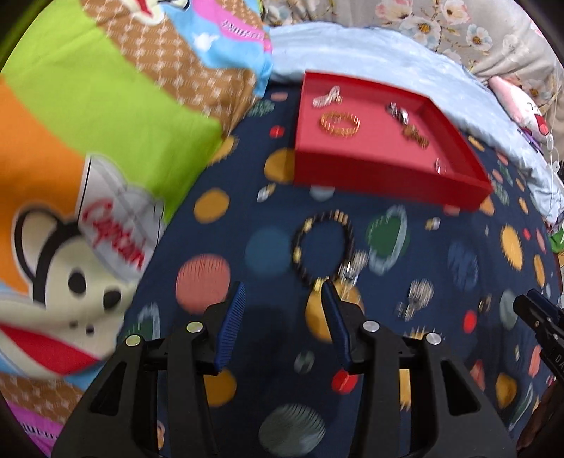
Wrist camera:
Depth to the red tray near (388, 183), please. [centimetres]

19.2 centimetres, roughly.

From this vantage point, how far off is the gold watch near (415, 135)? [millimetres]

It's 266 millimetres away.

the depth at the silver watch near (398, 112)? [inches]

Close to 11.7 inches.

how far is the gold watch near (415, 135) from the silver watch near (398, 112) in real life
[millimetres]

Estimated: 66 millimetres.

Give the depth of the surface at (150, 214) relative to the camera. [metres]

About 0.176 metres from the camera.

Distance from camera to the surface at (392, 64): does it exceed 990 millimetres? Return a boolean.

False

